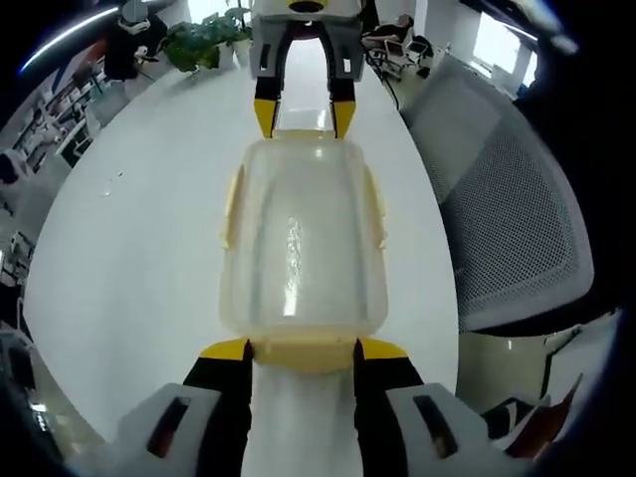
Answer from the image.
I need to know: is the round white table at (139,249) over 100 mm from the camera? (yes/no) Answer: Yes
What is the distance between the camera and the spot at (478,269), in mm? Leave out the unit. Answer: 193
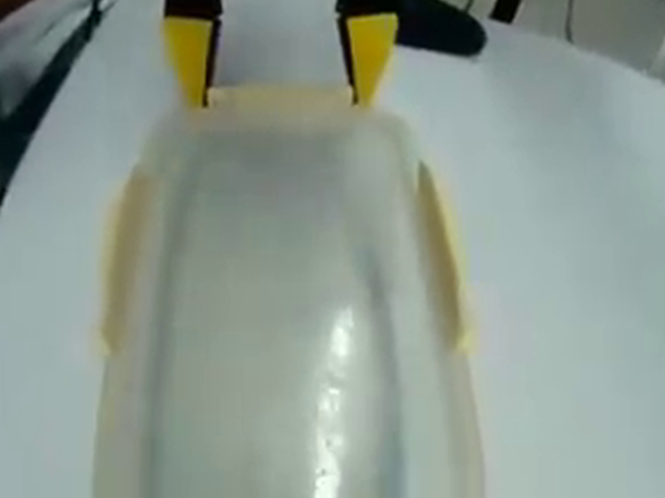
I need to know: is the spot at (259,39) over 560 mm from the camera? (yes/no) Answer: No
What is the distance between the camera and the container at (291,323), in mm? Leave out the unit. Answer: 187
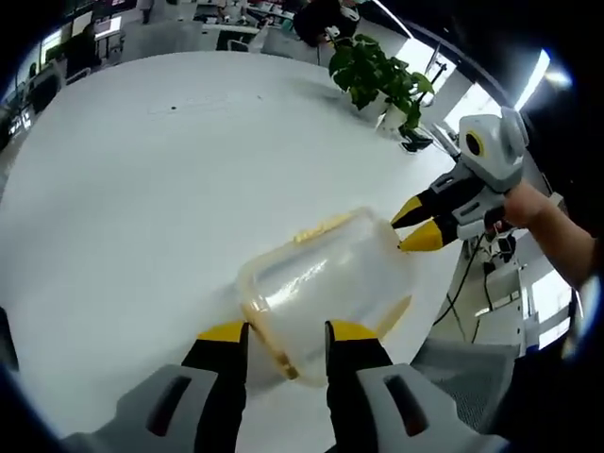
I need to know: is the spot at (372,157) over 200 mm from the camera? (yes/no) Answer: Yes
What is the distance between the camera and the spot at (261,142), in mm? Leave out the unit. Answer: 318
